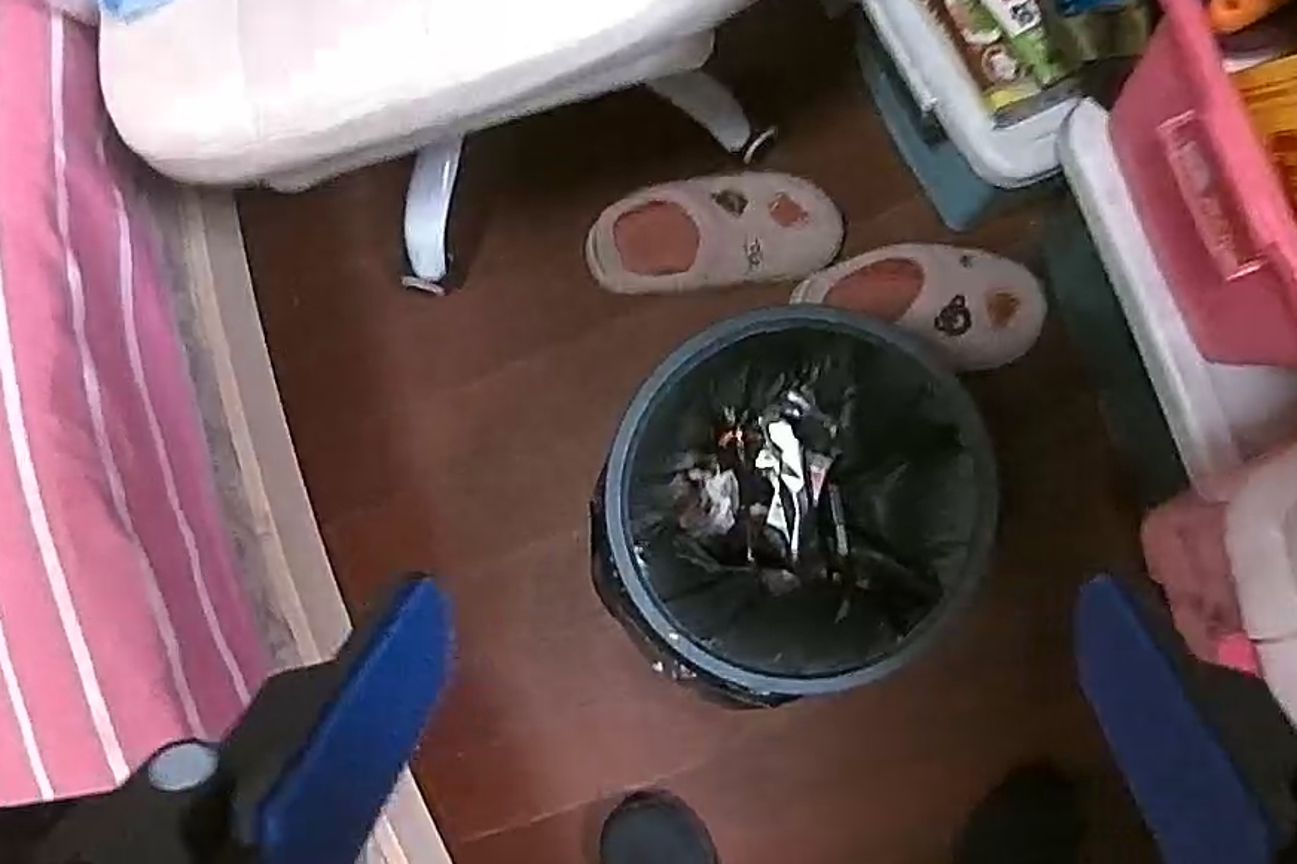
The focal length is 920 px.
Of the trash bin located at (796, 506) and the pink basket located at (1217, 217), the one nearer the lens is the pink basket.
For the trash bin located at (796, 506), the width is 26.8 centimeters.
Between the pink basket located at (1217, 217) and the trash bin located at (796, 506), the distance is 44.3 centimeters.
